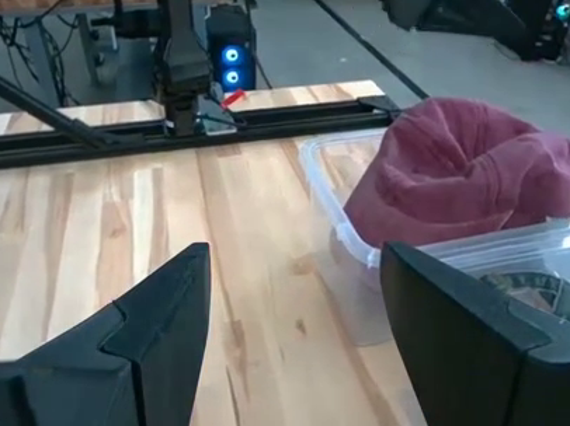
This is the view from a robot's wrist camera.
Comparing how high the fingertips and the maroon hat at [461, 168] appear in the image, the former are lower.
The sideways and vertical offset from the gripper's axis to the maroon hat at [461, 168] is 18.2 centimeters to the right and 8.2 centimeters down.
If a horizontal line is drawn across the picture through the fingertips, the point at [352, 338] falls below it.
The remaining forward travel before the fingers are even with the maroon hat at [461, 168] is 32.4 centimeters.
